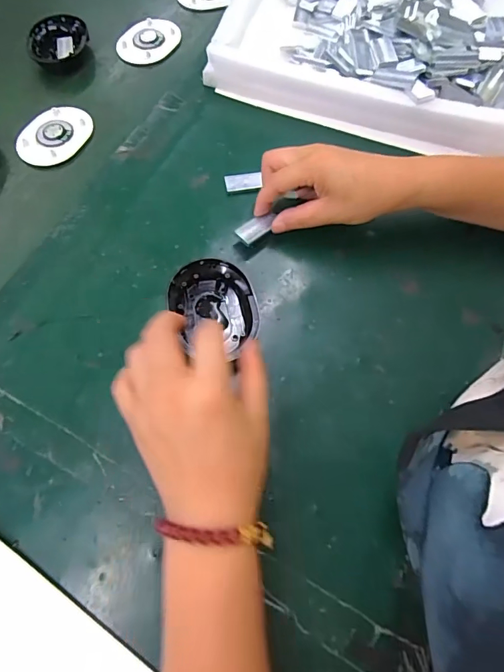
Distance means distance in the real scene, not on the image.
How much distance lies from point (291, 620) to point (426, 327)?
23.5 centimetres

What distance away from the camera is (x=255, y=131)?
45.1 cm

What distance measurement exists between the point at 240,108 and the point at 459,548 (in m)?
0.440

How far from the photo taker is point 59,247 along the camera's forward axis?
0.385m

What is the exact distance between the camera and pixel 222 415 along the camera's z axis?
0.868ft

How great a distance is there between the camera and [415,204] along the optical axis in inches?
14.15

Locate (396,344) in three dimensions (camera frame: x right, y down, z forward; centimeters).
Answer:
(11.9, 0.2, 37.9)

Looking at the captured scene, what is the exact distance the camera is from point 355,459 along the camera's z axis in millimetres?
347

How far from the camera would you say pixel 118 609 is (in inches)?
12.19

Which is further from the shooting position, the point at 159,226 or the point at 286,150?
the point at 159,226

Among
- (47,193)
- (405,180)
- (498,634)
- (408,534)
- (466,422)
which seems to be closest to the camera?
(498,634)

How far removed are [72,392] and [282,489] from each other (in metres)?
0.177

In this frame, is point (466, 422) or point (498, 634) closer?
point (498, 634)

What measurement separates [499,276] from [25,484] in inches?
16.70

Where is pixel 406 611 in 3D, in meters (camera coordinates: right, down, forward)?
(0.096, 0.170, 0.322)

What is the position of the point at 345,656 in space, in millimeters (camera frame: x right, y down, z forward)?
(55, 192, 312)

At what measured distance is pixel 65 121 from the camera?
0.434 metres

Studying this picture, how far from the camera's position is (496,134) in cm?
42.4

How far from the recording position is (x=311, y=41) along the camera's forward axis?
0.467 m

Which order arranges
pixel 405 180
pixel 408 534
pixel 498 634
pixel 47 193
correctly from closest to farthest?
pixel 498 634 < pixel 408 534 < pixel 405 180 < pixel 47 193

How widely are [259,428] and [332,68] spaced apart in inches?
15.19

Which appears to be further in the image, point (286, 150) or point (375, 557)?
point (286, 150)

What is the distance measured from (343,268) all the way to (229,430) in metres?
0.203
